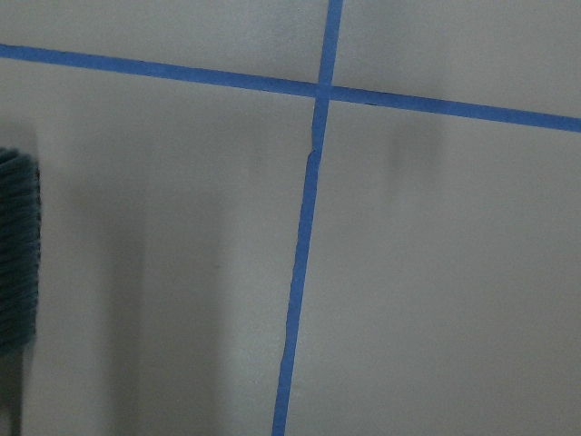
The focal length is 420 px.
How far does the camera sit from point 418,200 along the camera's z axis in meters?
0.314

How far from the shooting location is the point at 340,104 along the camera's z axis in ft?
1.003

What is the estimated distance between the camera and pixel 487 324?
325mm

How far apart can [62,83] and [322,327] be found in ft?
0.862

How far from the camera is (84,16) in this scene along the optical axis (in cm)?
29.6

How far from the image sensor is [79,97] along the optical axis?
302mm

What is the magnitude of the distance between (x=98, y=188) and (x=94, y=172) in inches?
0.48

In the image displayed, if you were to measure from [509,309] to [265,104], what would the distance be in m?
0.243

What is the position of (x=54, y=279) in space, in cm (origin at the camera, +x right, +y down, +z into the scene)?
(-18.0, 4.7, 31.7)

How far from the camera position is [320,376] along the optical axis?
32.8 cm

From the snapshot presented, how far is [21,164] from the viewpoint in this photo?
302 millimetres

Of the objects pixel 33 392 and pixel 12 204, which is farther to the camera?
pixel 33 392

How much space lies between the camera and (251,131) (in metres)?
0.307

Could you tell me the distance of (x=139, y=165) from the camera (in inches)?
12.14

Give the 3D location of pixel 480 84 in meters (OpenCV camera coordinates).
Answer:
(0.138, -0.096, 0.305)

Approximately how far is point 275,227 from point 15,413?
0.825 ft

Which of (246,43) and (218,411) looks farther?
(218,411)

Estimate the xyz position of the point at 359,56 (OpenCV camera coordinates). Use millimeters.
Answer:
(49, -115, 302)

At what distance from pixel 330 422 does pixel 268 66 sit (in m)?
0.277

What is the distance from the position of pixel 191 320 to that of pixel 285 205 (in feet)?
0.374

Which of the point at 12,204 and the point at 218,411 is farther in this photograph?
the point at 218,411
